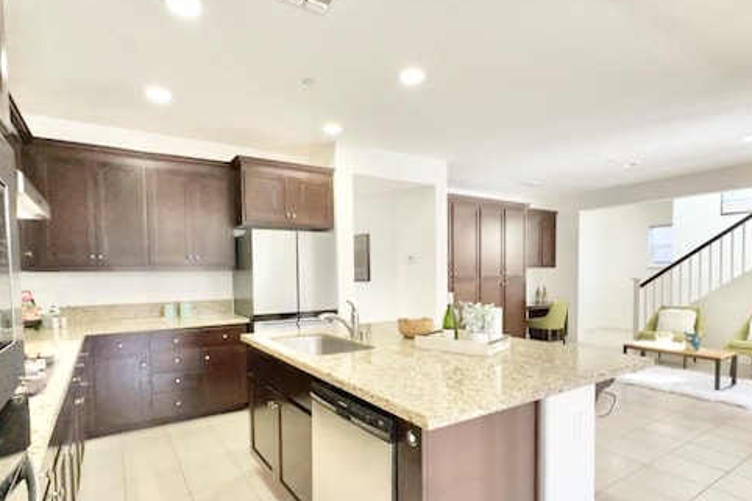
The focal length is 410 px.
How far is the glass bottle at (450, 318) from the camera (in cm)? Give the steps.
Edges: (451, 292), (449, 338)
Actual size ≈ 26.0 cm
Size in the image = √((451 − 449)² + (338 − 292)²) = 46 px
Depth = focal length × actual size / size in the image = 410 × 26.0 / 46 = 231.7 cm
